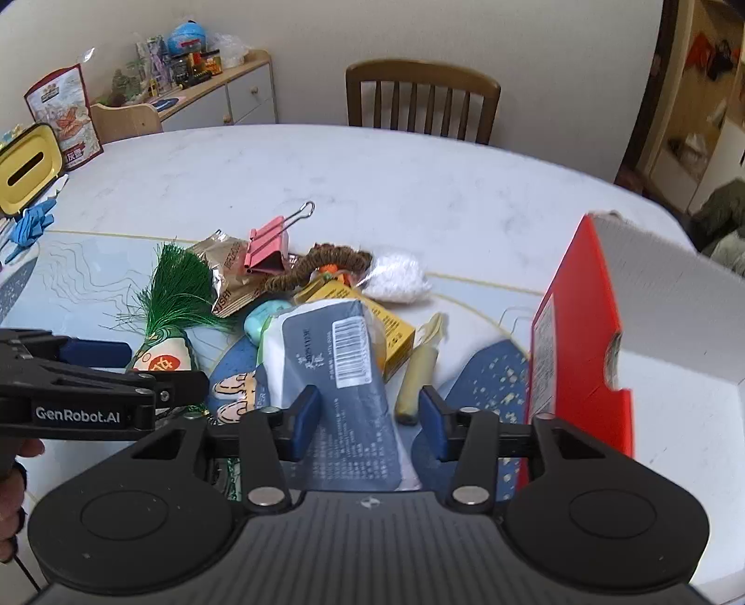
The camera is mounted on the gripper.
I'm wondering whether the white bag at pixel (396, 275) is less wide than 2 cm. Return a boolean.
False

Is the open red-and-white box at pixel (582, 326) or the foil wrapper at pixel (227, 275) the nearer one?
The open red-and-white box, it seems.

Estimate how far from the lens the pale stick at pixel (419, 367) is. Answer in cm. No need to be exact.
Somewhere near 21 cm.

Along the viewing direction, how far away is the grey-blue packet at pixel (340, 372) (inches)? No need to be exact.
Somewhere near 6 in.

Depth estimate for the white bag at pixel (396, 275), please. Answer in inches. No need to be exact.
It's 10 in away.

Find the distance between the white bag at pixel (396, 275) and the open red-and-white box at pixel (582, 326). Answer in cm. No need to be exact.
Estimated: 14 cm.

